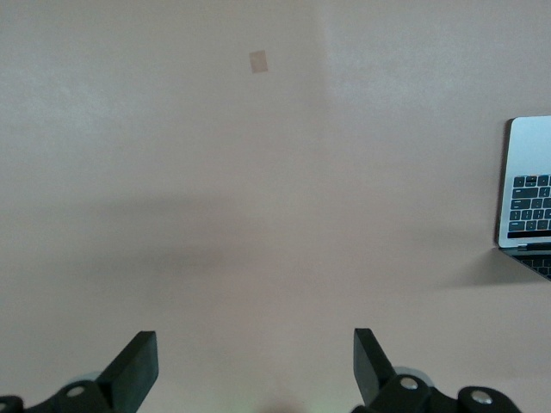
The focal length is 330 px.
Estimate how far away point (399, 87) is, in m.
0.495
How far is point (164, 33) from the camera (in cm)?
47.9
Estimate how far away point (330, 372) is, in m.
0.611
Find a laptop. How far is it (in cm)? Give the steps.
Location: (525, 210)
Endpoints: (523, 117), (523, 264)
Size in the image = 264 - 117 = 147 px
Real size ≈ 22.4 cm
Depth = focal length × real size / size in the image = 330 × 22.4 / 147 = 50.3 cm
